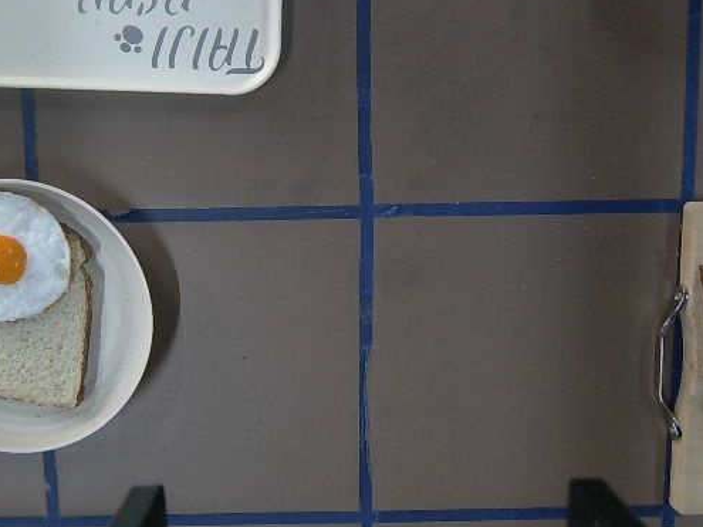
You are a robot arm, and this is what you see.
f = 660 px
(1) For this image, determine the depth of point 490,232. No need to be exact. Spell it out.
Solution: Four hundred ninety-five millimetres.
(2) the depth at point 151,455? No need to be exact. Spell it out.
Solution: Five hundred three millimetres.
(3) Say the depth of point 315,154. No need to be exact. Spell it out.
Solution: Four hundred eighty millimetres.
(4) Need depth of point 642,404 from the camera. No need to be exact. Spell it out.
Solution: Five hundred nineteen millimetres.
